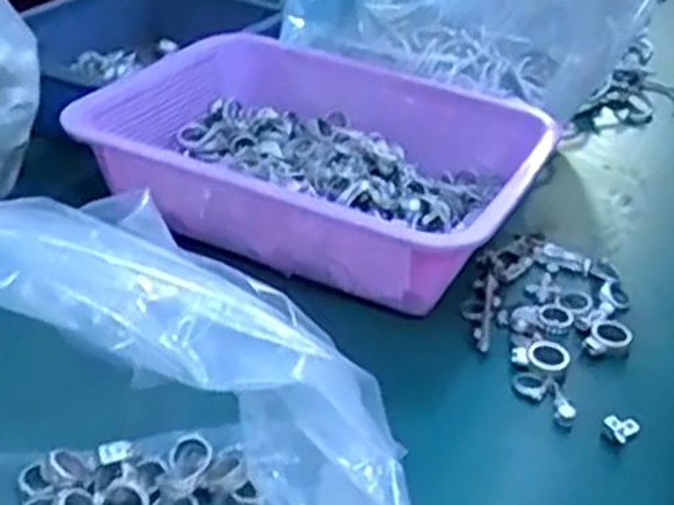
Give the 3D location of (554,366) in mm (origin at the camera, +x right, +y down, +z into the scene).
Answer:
(131, 69, 527)

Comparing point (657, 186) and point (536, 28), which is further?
point (536, 28)

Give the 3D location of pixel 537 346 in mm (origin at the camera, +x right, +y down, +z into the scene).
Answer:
(123, 58, 538)

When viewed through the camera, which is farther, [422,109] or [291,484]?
[422,109]

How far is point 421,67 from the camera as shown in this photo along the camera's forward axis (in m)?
0.729

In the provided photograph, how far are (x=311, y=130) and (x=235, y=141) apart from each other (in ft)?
0.210

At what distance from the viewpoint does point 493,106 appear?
0.668 metres

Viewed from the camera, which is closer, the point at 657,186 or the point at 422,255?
the point at 422,255

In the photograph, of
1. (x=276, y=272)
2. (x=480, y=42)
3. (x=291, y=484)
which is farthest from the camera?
(x=480, y=42)

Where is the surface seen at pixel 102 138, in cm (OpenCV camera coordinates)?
(-15.3, -7.4, 59.2)

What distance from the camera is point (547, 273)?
2.026ft

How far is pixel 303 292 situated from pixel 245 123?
0.517 ft

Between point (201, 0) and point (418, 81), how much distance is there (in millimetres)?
290

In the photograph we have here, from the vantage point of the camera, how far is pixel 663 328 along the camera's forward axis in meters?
0.573

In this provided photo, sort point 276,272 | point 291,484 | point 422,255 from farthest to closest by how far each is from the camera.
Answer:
point 276,272 → point 422,255 → point 291,484

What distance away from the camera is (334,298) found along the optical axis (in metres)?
0.599

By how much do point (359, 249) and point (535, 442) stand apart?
155 millimetres

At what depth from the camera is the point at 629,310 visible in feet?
1.927

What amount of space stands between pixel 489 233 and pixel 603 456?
14.3cm

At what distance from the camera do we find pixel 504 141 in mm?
671

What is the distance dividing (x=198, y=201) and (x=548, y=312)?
0.245 m

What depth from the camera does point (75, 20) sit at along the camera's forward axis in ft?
2.899

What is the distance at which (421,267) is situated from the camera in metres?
0.532
